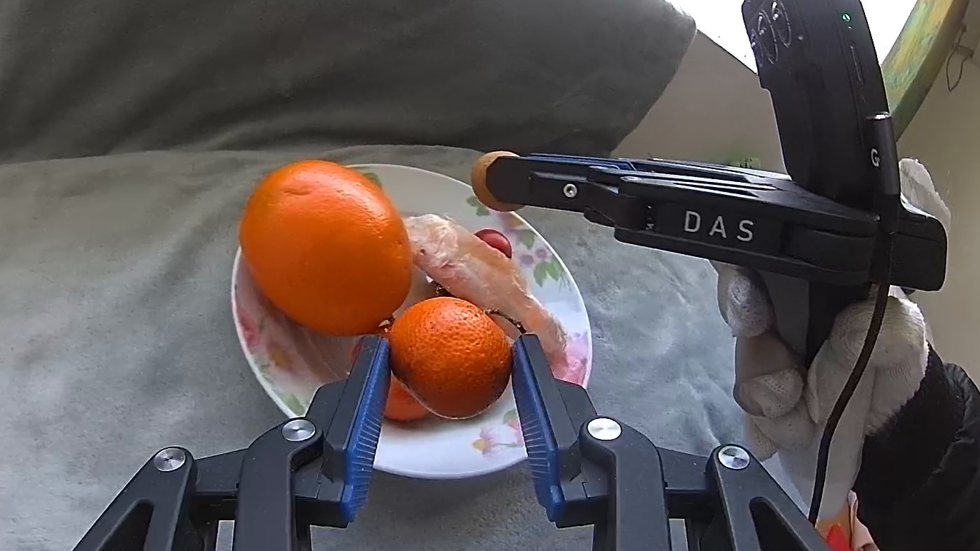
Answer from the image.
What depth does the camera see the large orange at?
151 millimeters
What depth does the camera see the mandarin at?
112 millimeters
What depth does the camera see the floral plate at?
249 millimeters
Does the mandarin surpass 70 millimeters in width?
no
